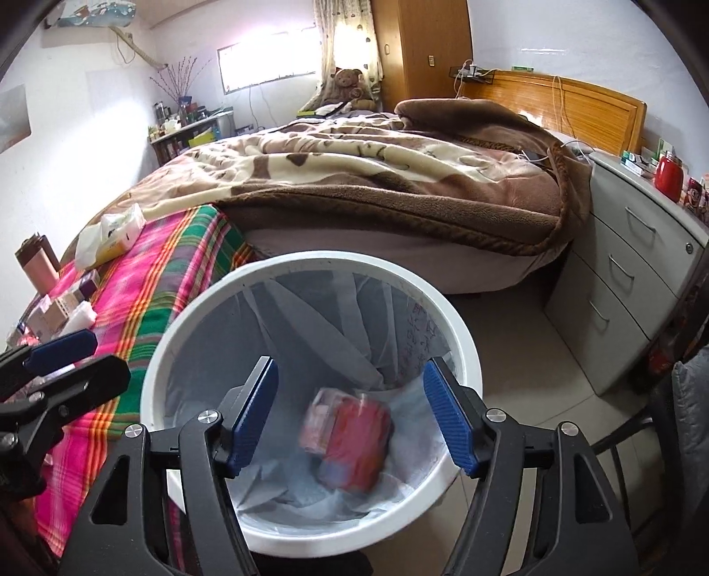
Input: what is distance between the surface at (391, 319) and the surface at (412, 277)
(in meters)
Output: 0.052 m
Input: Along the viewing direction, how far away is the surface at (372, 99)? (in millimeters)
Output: 2019 mm
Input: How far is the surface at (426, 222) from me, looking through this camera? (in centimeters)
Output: 46.9 cm
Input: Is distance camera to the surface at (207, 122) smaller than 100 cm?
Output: No
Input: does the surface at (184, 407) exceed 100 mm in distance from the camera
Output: Yes
